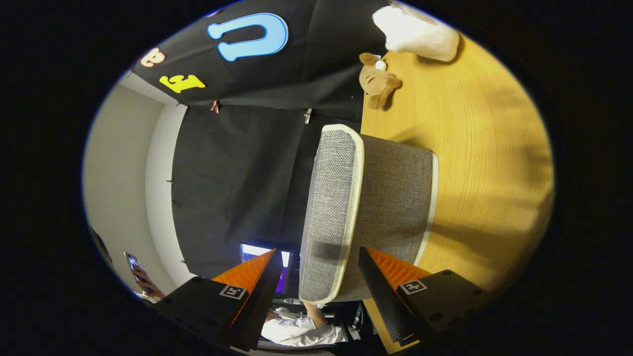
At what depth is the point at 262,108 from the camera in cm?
99.4

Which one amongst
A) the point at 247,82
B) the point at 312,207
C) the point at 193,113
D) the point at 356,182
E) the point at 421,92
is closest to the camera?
the point at 356,182

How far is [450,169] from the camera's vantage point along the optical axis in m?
0.173

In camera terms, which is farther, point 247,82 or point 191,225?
point 191,225

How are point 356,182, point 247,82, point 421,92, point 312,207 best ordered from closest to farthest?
1. point 356,182
2. point 312,207
3. point 421,92
4. point 247,82

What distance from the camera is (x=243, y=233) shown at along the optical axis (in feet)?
3.436

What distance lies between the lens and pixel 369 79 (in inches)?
12.78

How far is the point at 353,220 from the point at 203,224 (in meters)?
1.375

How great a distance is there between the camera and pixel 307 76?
0.646 meters

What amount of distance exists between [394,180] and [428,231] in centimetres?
11.1

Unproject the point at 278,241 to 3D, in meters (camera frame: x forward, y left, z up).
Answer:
(1.051, 0.304, -0.461)

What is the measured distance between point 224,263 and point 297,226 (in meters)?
0.811

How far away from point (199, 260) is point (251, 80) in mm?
1720

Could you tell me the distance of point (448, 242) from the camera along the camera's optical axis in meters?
0.153

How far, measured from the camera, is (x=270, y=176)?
103.0 cm

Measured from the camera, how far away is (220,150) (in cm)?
103.3

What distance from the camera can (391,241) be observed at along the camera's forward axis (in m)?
0.189

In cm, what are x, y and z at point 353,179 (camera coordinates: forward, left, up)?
(15.6, -3.1, 0.5)

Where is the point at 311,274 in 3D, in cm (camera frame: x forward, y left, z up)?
(16.6, 1.1, -12.3)

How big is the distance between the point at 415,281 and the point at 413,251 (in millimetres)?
162

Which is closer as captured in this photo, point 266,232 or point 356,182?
point 356,182

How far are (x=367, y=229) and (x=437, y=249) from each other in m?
0.120
